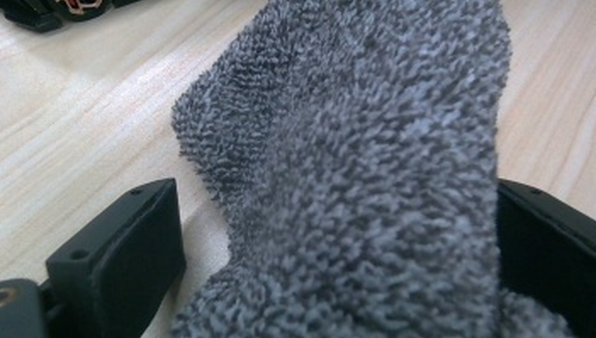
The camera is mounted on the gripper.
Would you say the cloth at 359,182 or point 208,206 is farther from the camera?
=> Point 208,206
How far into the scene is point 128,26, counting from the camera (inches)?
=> About 5.9 inches
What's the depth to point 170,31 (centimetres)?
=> About 14.7 centimetres
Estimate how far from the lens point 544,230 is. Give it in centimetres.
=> About 7.2 centimetres
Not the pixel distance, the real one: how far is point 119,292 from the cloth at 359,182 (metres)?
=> About 0.048 metres
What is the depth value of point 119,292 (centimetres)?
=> About 6.5 centimetres
